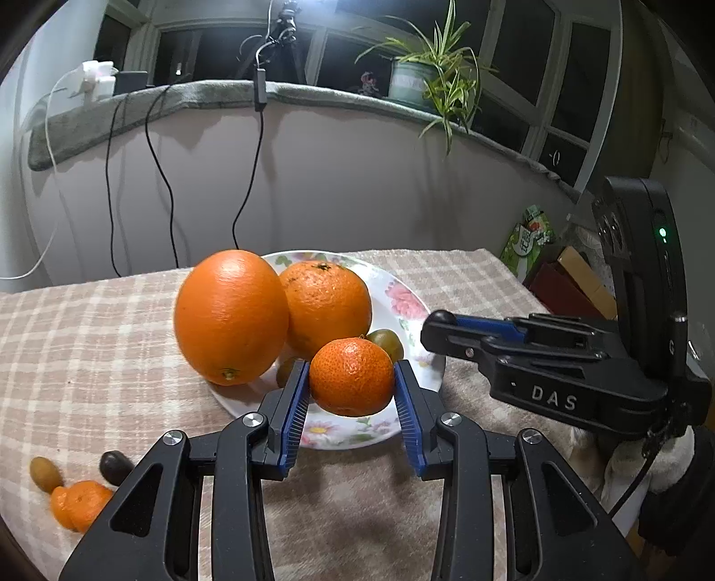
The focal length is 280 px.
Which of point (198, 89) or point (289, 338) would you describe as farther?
point (198, 89)

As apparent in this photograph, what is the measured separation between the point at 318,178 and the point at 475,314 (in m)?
0.325

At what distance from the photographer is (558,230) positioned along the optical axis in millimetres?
835

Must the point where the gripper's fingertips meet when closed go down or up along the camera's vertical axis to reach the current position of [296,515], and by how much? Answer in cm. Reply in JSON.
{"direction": "down", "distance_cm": 8.5}

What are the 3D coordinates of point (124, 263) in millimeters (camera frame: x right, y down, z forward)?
(-405, -61, 362)

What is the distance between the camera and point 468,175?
536 mm

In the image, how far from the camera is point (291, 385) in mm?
99

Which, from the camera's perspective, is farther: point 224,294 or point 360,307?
point 360,307

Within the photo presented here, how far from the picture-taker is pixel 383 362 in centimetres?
11.2

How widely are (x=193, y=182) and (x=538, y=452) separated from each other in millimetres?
469

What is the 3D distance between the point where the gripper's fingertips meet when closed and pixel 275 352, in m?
0.040

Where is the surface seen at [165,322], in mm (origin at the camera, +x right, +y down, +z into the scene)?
(-158, 21, 193)

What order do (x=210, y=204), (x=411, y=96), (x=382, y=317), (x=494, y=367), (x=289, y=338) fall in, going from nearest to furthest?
1. (x=494, y=367)
2. (x=289, y=338)
3. (x=382, y=317)
4. (x=210, y=204)
5. (x=411, y=96)

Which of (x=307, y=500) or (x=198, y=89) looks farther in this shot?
(x=198, y=89)

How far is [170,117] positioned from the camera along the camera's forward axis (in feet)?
0.849

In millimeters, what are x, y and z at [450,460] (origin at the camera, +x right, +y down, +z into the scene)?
(27, 45, 63)

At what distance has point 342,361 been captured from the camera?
10.8 cm

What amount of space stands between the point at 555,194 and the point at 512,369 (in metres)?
0.936

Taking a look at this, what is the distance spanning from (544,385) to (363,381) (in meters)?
0.071

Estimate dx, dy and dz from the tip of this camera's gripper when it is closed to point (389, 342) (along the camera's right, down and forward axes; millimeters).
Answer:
(25, -4, 52)

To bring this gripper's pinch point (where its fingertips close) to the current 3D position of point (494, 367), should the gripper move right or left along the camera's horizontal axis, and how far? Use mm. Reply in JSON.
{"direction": "right", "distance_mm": 63}

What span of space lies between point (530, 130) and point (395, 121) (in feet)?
5.750

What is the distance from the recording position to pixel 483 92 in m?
1.093

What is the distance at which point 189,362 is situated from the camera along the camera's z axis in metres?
0.117

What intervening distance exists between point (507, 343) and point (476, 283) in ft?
0.805

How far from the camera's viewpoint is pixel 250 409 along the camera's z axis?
5.22 inches

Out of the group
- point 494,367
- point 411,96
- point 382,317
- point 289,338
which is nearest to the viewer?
point 494,367
